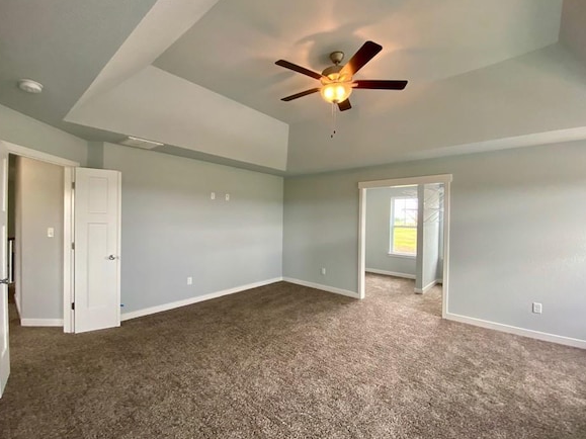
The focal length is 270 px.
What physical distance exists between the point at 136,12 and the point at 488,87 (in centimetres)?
343

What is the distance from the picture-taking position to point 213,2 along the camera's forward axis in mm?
1902

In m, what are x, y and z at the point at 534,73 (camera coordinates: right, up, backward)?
(2.40, 1.45, -2.79)

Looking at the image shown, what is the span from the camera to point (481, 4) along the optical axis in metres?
2.14

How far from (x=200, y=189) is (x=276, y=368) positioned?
316 centimetres

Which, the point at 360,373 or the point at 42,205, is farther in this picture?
the point at 42,205

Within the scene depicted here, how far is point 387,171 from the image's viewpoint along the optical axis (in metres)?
4.74

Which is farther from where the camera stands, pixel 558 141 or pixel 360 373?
pixel 558 141

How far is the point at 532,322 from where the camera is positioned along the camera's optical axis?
3.53 metres

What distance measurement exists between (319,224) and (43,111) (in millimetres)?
4447

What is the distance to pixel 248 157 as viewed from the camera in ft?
15.1

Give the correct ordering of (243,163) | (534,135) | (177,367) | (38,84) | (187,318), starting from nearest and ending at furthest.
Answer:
(38,84), (177,367), (534,135), (187,318), (243,163)

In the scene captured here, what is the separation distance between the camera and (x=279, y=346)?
3.09 meters

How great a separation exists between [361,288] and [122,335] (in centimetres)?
381

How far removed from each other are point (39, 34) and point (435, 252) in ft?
23.1

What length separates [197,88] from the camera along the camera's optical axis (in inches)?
136

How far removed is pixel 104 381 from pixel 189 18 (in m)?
3.01

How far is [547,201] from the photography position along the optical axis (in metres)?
3.47

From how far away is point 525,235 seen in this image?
11.8 feet

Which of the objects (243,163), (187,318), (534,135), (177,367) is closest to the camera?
(177,367)

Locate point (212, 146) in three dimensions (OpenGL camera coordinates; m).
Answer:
(-1.22, 1.10, -4.02)

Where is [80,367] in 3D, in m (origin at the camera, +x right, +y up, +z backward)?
(-2.05, -1.42, -2.51)
